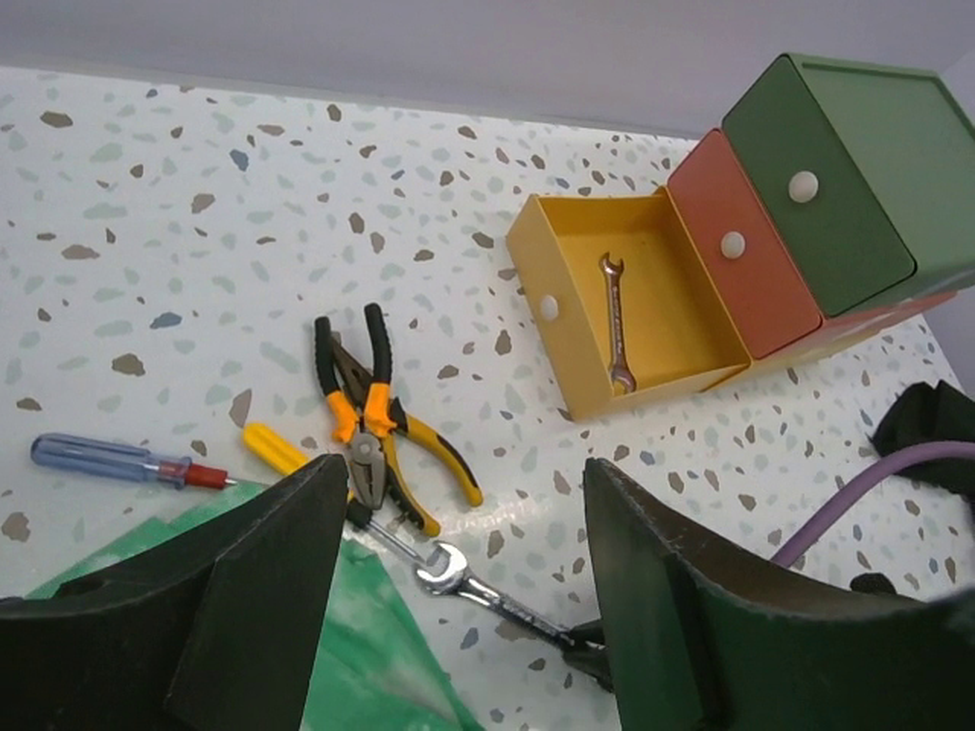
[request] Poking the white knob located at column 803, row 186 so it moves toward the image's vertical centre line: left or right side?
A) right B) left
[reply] A
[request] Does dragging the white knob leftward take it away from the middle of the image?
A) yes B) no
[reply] B
